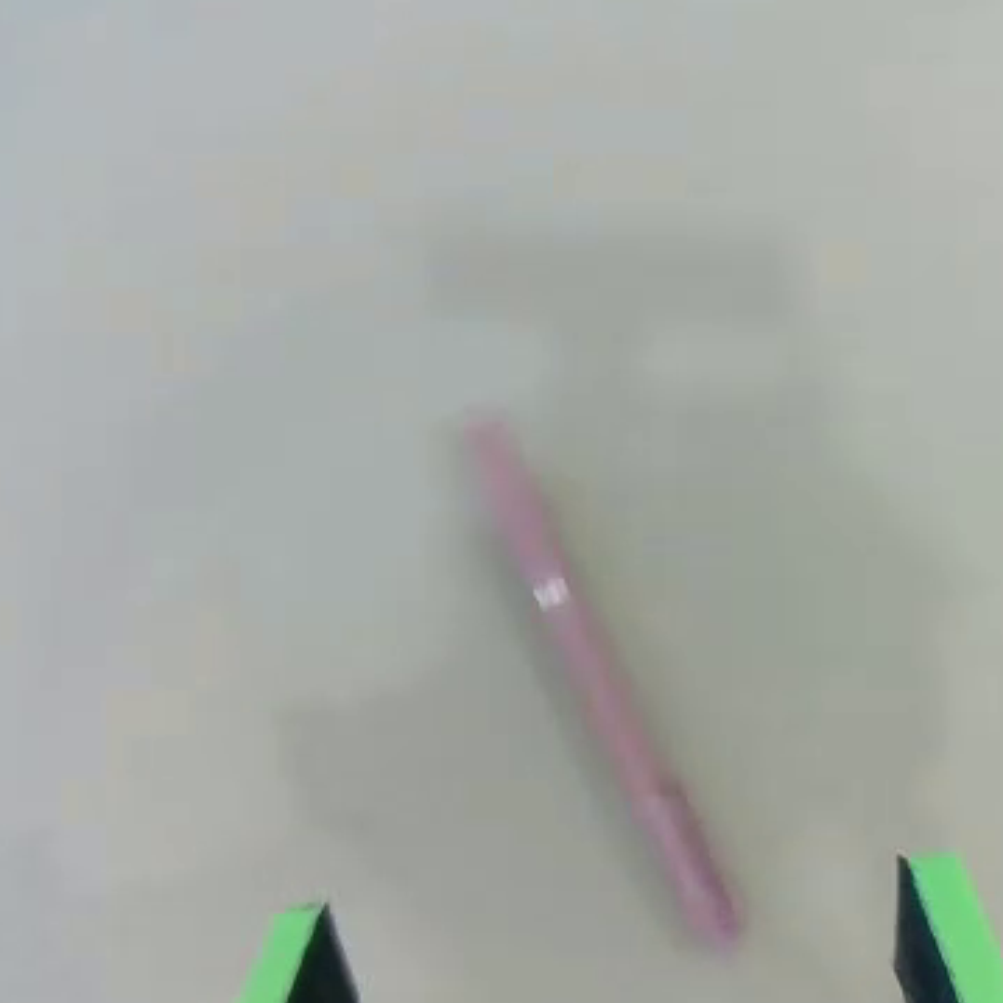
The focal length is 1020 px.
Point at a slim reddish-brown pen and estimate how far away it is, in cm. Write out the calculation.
Position in the image: (663, 811)
Edges: (475, 426), (728, 946)
Size in pixels = √((728 - 475)² + (946 - 426)²) = 578 px
Actual size ≈ 14.3 cm
Distance from the camera = focal length · actual size / size in pixels = 1020 · 14.3 / 578 = 25.2 cm
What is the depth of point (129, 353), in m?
0.23
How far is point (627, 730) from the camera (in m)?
0.24
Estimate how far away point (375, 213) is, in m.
0.22
